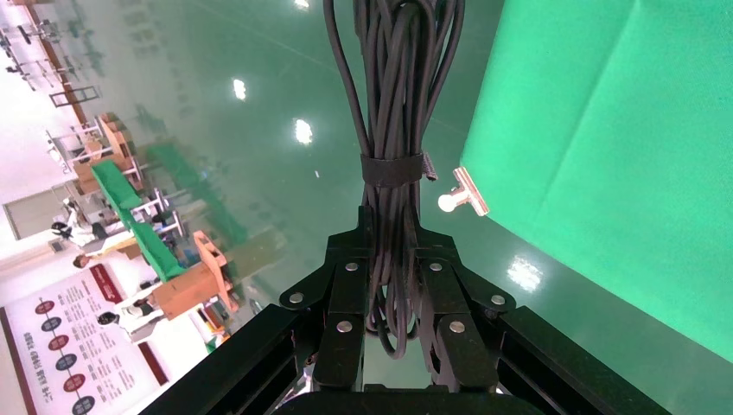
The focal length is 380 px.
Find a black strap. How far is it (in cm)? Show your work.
Pixel: (385, 173)
Opposite edges: (362, 171), (423, 170)
Apparent size = sqrt((423 - 362)^2 + (171 - 170)^2) = 61 px
Actual size: about 2.3 cm
Distance = focal length * actual size / apparent size = 380 * 2.3 / 61 = 14.3 cm
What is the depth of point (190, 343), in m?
5.05
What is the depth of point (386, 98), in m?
0.13
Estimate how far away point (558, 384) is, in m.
0.08
